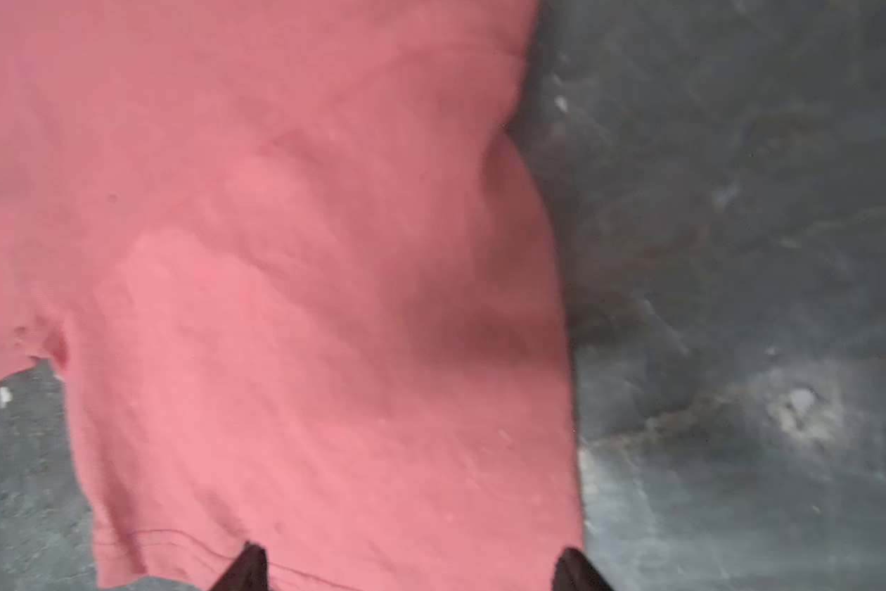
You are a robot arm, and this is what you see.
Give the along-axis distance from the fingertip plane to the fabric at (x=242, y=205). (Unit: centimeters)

8.5 centimeters ahead.

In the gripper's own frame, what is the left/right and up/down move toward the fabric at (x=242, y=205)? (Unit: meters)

The gripper should go 0.052 meters left and 0.045 meters up.

